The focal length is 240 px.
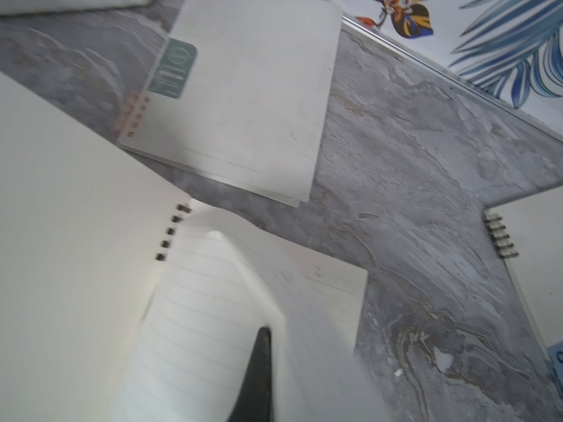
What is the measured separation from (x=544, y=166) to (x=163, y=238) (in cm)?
48.5

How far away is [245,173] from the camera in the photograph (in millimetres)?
239

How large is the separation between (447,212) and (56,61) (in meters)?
0.444

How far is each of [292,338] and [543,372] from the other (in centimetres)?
35.6

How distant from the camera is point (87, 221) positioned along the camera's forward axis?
11.8cm

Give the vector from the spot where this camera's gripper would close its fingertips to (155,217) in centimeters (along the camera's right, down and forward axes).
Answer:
(-7.1, -4.6, 3.9)

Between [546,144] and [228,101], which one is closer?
[228,101]

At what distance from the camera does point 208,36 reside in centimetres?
26.5

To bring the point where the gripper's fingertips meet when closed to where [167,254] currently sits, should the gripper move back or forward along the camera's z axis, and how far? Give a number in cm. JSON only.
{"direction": "forward", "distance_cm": 3.9}

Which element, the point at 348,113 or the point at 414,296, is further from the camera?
the point at 348,113

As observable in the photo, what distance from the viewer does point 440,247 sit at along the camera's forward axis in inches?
10.76

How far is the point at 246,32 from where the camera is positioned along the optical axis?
0.909ft

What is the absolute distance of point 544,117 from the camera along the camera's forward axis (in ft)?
1.217

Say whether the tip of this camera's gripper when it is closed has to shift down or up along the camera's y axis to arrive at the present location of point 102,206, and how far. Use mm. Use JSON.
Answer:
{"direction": "up", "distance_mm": 52}

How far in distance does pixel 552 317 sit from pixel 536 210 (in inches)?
4.70

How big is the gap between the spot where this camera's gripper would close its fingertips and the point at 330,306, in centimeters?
14.6

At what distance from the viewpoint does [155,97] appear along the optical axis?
23.5 cm

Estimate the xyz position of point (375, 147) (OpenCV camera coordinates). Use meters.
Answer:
(0.111, -0.071, 0.285)

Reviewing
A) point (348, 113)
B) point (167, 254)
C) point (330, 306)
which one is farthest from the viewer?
point (348, 113)

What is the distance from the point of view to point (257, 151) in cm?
24.6

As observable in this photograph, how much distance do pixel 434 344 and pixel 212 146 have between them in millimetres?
291

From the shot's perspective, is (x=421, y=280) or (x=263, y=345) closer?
(x=263, y=345)

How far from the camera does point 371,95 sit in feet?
0.994

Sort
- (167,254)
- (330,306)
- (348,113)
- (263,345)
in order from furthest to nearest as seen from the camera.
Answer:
1. (348,113)
2. (330,306)
3. (167,254)
4. (263,345)

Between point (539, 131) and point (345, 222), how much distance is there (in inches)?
13.72

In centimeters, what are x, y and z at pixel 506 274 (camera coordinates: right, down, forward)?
(26.0, 6.9, 28.4)

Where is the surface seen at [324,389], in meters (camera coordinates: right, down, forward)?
(0.012, 0.047, 0.068)
